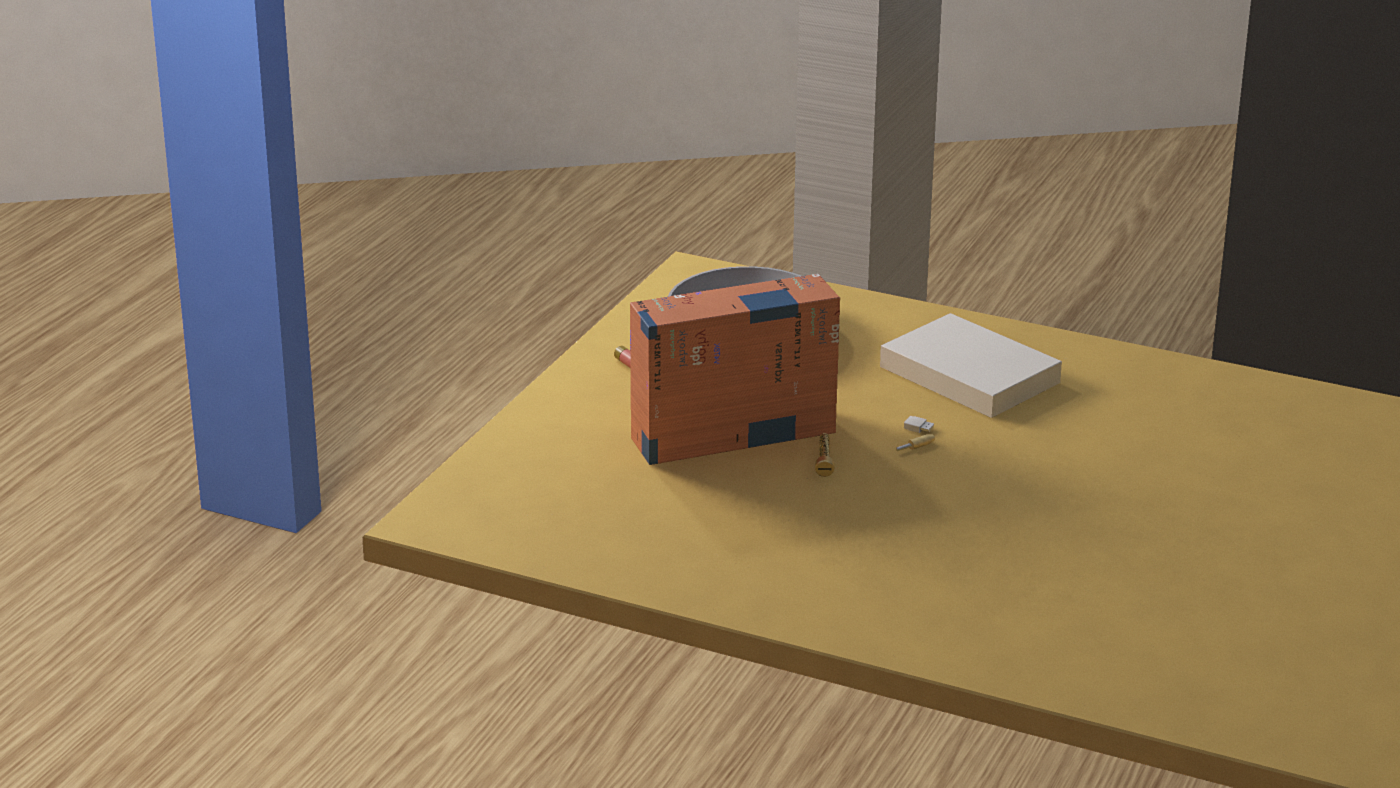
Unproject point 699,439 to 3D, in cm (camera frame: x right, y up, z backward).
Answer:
(-0.1, -4.5, -262.3)

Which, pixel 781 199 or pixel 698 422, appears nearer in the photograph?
pixel 698 422

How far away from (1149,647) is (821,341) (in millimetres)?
485

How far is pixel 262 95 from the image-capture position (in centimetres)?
385.1

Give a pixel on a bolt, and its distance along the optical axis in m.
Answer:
(824, 459), 2.591 m

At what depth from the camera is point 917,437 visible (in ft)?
8.695

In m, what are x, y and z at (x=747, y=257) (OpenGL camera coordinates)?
(0.093, 0.267, -5.130)

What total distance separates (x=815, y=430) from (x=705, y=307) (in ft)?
0.611

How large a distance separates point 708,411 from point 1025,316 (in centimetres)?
238.1

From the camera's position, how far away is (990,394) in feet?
8.845

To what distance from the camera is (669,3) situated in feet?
17.664

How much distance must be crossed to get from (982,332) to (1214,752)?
732 millimetres

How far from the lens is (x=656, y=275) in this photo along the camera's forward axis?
9.843 ft

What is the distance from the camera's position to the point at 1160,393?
275.6cm

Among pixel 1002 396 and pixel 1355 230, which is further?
pixel 1355 230

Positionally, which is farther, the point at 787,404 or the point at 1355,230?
the point at 1355,230

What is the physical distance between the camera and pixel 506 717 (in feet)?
12.369

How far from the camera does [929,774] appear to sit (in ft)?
11.993
